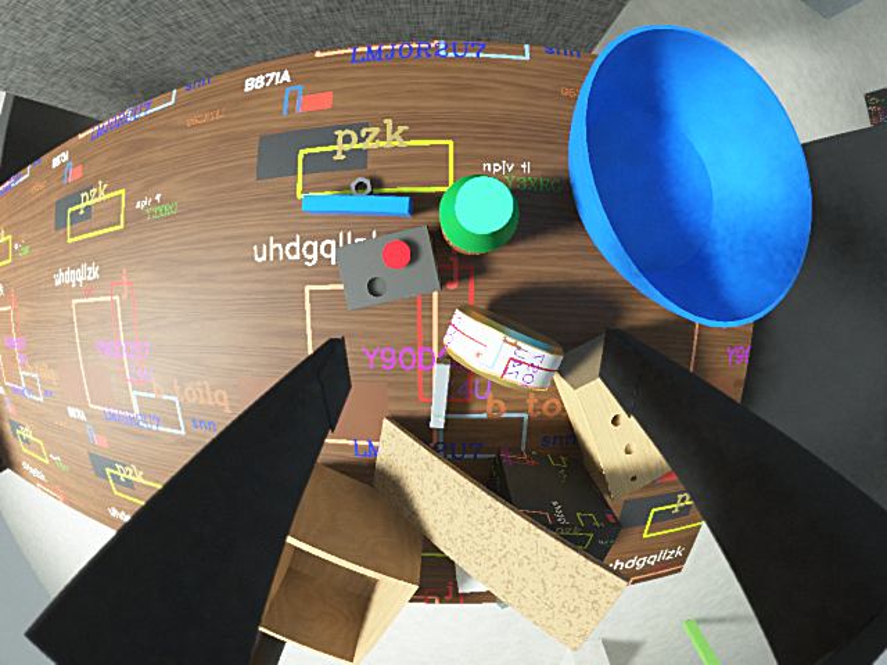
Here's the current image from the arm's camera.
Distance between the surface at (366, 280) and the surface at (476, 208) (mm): 113
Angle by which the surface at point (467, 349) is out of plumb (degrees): 48
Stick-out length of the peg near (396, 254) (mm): 6
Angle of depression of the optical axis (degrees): 79
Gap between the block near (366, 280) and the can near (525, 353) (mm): 17
